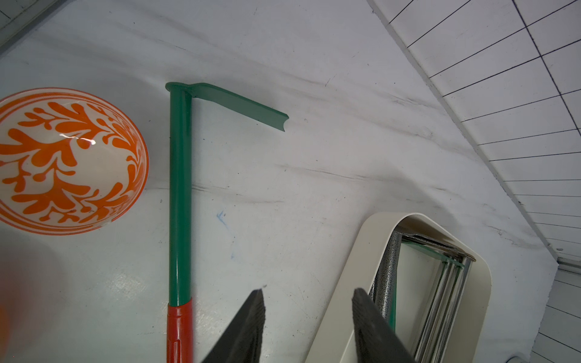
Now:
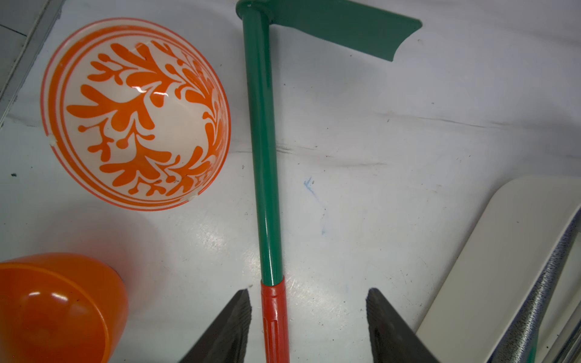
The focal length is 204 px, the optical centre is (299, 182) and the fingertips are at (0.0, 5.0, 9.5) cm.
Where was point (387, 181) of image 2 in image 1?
[285, 215]
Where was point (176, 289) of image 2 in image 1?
[72, 321]
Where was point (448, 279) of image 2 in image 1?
[335, 292]
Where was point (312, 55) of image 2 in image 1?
[228, 121]
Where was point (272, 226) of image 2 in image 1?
[182, 251]
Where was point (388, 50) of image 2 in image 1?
[278, 126]
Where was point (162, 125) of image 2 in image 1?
[84, 163]
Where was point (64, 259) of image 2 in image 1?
out of view
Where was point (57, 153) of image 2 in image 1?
out of view
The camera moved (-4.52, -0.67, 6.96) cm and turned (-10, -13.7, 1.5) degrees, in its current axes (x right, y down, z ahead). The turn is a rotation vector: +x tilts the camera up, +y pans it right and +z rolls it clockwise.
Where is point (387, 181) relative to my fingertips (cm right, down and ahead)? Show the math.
Match in image 1: (285, 215)
Lens distortion: small
Corrected for the turn = (285, 215) rotated by (10, 13.7, -1.5) degrees = (335, 179)
Disparity in x = 335 - 387 = -52 px
Pixels from centre = 335 - 299 = 36 px
Depth = (focal length · move right - pixels from centre · move ahead) / disparity = (204 · (-4.52) - 36 · 6.96) / (-52) = (-922.08 - 250.56) / (-52) = -1172.64 / (-52) = 22.6 cm
Right of the camera = (x - centre x) · depth / focal length = (387 - 299) · 22.6 / 204 = 9.7 cm
Down from the camera = (y - centre y) · depth / focal length = (181 - 182) · 22.6 / 204 = -0.1 cm
From the fingertips = (right, down, depth) - fingertips = (9.7, -0.1, 22.6) - (0.0, 5.0, 9.5) = (9.7, -5.1, 13.1) cm
If I closed now, would that point be between the fingertips? no
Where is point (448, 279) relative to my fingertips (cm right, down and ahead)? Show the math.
Match in image 1: (335, 292)
Lens distortion: small
Corrected for the turn = (335, 292) rotated by (10, 13.7, -1.5) degrees = (386, 254)
Disparity in x = 386 - 448 = -62 px
Pixels from centre = 386 - 299 = 87 px
Depth = (focal length · move right - pixels from centre · move ahead) / disparity = (204 · (-4.52) - 87 · 6.96) / (-62) = (-922.08 - 605.52) / (-62) = -1527.6 / (-62) = 24.6 cm
Right of the camera ≈ 17.9 cm
Down from the camera ≈ 11.0 cm
From the fingertips = (right, down, depth) - fingertips = (17.9, 11.0, 24.6) - (0.0, 5.0, 9.5) = (17.9, 6.0, 15.1) cm
If I closed now, would that point be between the fingertips? no
